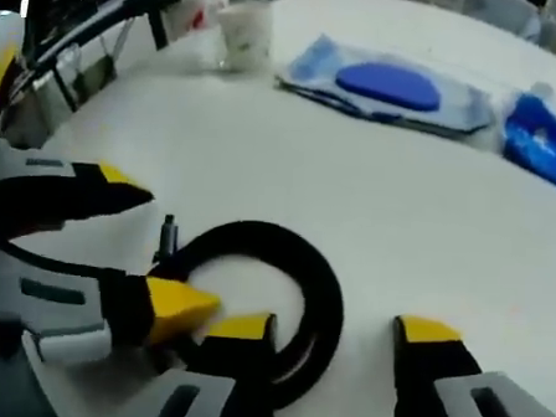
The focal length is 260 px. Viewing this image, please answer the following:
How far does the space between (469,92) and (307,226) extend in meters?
0.228

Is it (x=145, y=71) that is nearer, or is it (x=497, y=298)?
(x=497, y=298)

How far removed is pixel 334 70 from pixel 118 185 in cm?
23.7

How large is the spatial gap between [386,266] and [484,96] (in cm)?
21.4

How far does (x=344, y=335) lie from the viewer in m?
0.116

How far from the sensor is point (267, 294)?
0.444ft

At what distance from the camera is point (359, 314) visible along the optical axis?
12.0 centimetres

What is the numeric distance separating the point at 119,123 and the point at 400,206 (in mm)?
327

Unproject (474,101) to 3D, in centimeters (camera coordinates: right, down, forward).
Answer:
(18.7, -10.7, 18.8)

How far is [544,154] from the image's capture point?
144mm

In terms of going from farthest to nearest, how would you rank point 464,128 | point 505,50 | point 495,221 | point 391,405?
point 505,50 > point 464,128 > point 495,221 > point 391,405

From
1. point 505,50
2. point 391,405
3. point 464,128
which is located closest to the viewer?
point 391,405

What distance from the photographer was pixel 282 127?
0.706 ft

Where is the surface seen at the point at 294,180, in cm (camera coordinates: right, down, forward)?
(1.1, -1.9, 17.8)

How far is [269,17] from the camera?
239mm

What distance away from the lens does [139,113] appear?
0.282 metres

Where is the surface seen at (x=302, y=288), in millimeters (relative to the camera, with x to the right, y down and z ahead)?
(12, 42, 132)

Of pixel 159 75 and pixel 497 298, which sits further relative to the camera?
pixel 159 75

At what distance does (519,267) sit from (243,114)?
0.255m

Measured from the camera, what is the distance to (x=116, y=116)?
296mm

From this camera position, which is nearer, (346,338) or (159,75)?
(346,338)

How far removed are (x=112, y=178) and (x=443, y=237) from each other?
210mm

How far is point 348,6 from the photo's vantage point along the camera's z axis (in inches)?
19.95
